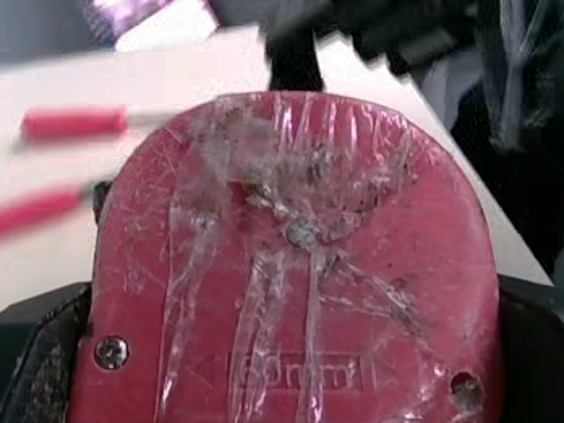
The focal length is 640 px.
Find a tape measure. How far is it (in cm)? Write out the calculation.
Position in the image: (290, 276)
Opposite edges: (95, 272), (498, 283)
Size in pixels = sqrt((498 - 95)^2 + (283 - 272)^2) = 403 px
Actual size: about 5.5 cm
Distance from the camera = focal length * actual size / size in pixels = 640 * 5.5 / 403 = 8.7 cm
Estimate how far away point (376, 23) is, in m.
0.209
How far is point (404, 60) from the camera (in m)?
0.221
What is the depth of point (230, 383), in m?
0.077
